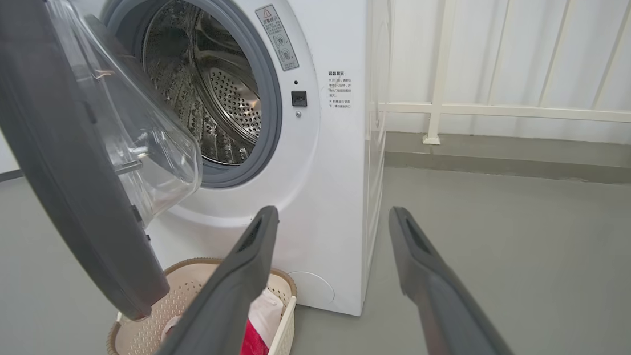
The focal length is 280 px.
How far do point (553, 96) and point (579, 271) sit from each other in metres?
0.825

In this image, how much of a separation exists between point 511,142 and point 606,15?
0.555 meters

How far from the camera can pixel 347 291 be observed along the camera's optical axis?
54.3 centimetres

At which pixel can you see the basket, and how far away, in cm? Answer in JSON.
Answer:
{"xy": [141, 335], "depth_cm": 49.6}

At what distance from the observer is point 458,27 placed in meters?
1.145

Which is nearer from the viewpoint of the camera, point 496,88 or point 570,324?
point 570,324

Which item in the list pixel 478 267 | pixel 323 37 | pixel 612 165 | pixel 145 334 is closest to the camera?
pixel 323 37

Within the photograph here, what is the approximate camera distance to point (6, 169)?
136.9 cm

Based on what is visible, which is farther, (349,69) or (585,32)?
(585,32)

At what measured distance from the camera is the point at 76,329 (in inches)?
24.50

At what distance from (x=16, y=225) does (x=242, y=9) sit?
1306 mm

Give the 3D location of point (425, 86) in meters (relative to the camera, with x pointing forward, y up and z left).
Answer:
(1.252, 0.404, -0.487)

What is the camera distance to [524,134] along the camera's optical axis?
1.249m

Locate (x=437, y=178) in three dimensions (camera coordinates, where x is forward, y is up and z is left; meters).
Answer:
(1.142, -0.004, -0.500)

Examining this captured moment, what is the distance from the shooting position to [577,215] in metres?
0.849

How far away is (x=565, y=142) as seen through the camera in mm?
1188

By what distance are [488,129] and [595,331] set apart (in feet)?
3.199

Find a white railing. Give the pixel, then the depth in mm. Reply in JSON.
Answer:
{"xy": [501, 109], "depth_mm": 1139}

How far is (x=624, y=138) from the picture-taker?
112.0cm
